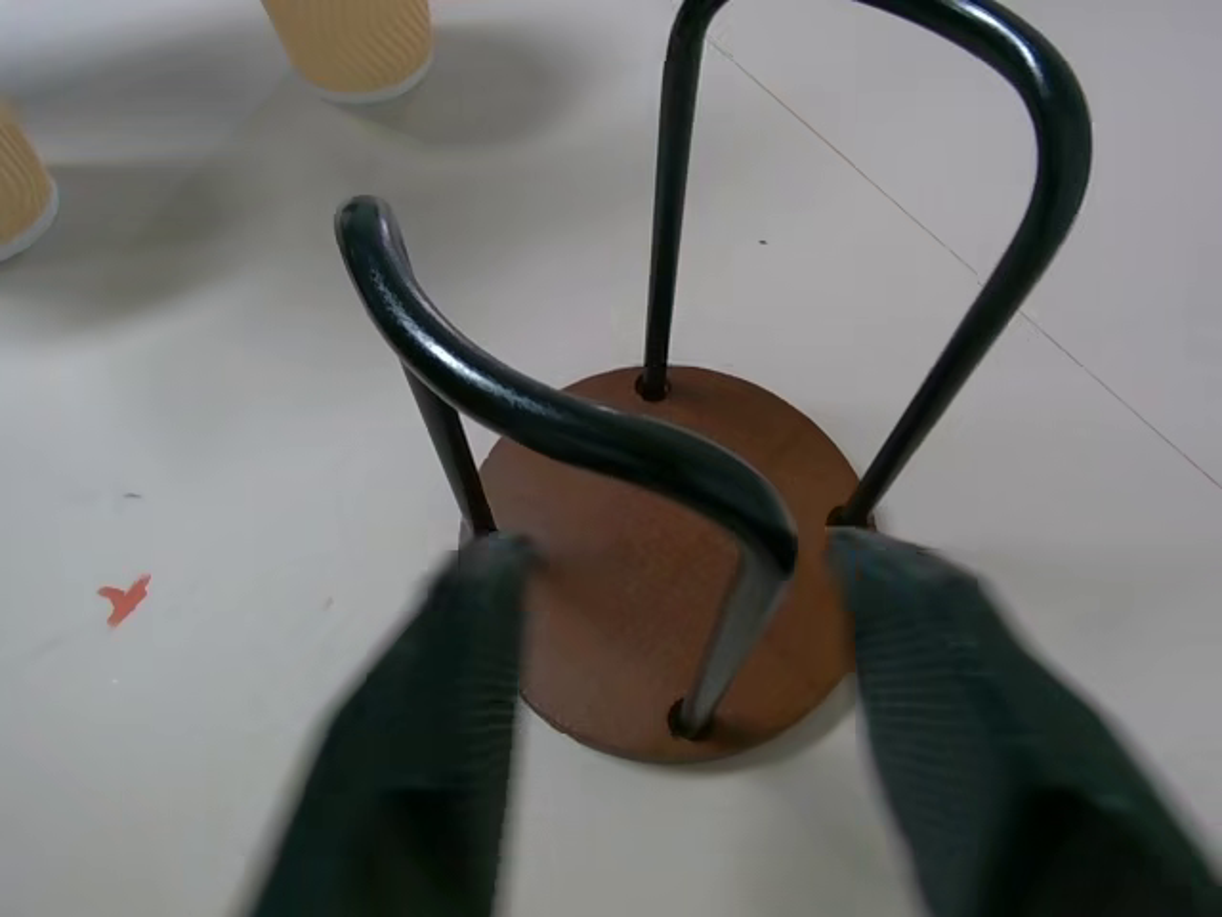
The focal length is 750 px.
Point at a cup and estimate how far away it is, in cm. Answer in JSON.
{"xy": [363, 52], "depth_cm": 26.6}
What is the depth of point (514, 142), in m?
0.270
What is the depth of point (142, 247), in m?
0.247
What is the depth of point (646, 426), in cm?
7.0
